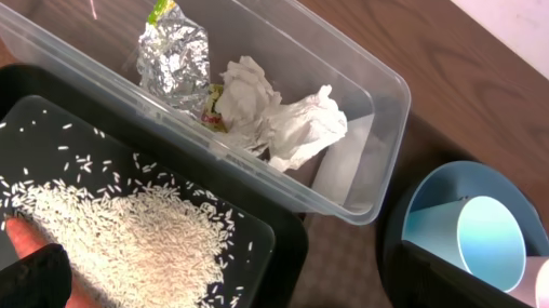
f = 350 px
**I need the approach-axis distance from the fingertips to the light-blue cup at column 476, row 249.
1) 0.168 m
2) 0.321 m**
1

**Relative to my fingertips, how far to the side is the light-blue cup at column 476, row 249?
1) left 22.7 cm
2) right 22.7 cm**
2

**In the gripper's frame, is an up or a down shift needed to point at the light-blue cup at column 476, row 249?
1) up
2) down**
2

